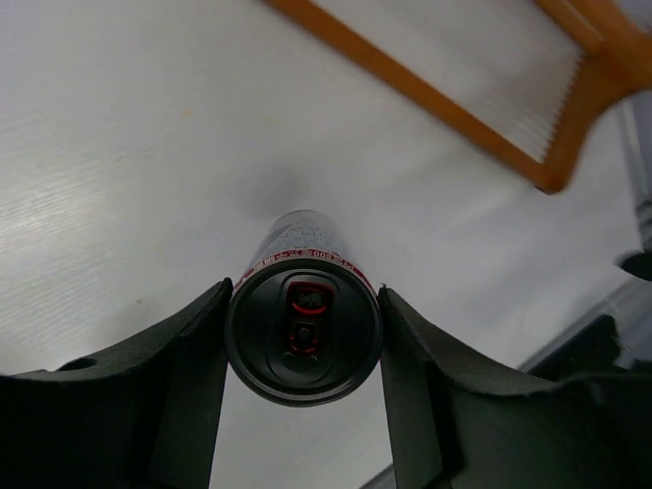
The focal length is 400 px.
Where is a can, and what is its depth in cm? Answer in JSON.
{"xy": [304, 328], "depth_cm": 12.7}
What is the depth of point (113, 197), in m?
0.298
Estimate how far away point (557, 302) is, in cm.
50.2
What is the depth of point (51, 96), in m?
0.276
